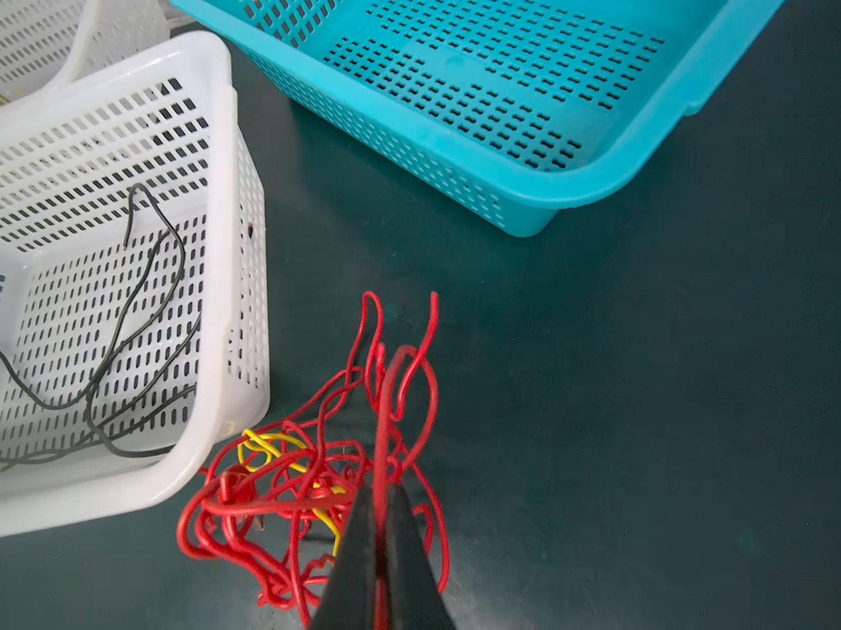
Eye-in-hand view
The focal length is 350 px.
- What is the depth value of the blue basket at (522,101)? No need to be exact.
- 11 inches
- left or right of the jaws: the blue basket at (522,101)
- Right
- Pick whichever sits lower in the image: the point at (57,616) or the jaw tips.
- The point at (57,616)
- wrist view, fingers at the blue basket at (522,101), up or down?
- Up
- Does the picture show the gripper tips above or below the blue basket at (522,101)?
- Below
